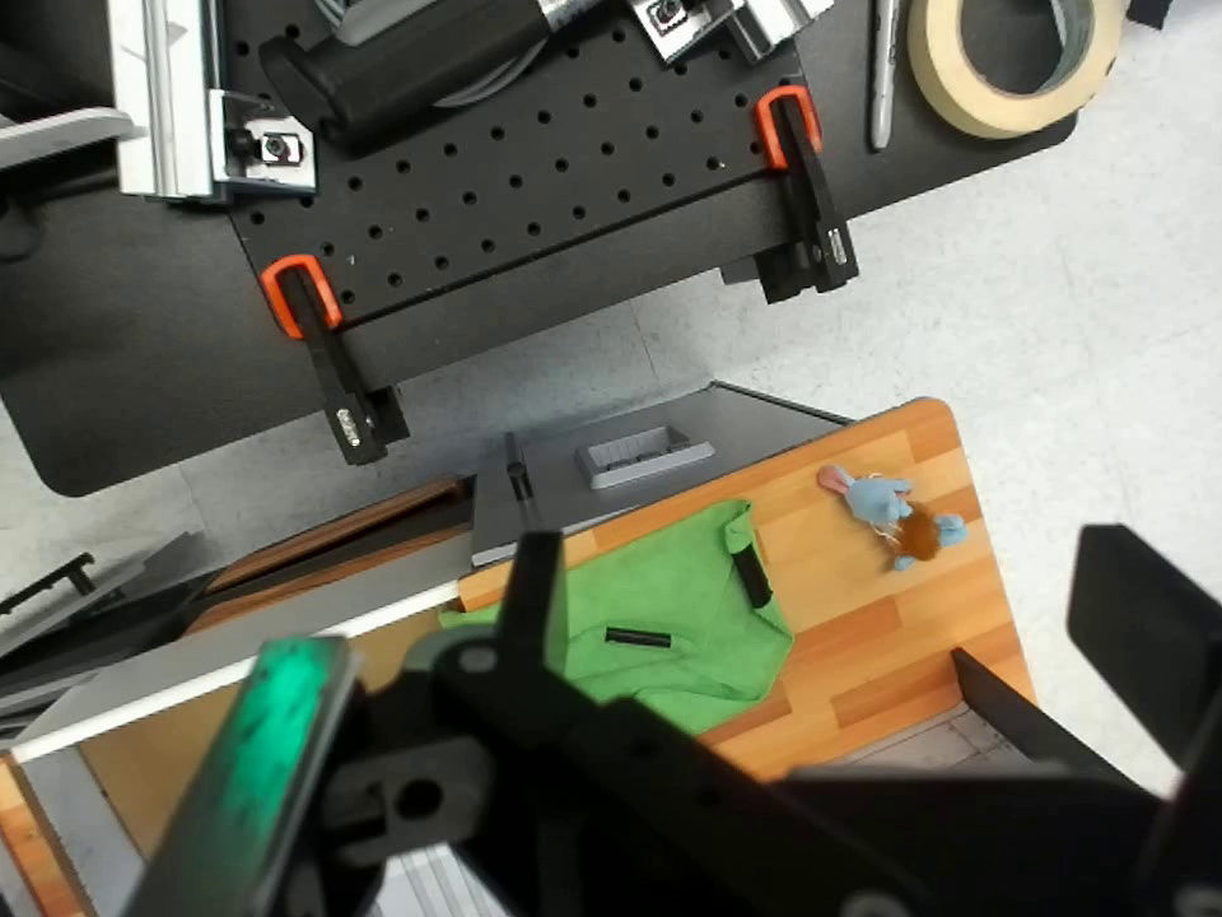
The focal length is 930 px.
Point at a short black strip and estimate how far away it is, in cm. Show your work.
Location: (646, 638)
Opposite edges: (606, 634), (671, 641)
Apparent span = sqrt((671 - 606)^2 + (641 - 634)^2) = 65 px
Physical span: about 4.8 cm
Distance from the camera = focal length * physical span / apparent span = 930 * 4.8 / 65 = 68.7 cm
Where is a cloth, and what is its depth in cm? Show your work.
Location: (662, 587)
Opposite edges: (635, 541), (716, 724)
Apparent span = sqrt((716 - 635)^2 + (724 - 541)^2) = 200 px
Physical span: about 14.8 cm
Distance from the camera = focal length * physical span / apparent span = 930 * 14.8 / 200 = 68.8 cm
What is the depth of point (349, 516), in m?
1.167
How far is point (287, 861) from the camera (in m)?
0.082
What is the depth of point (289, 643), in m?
0.113
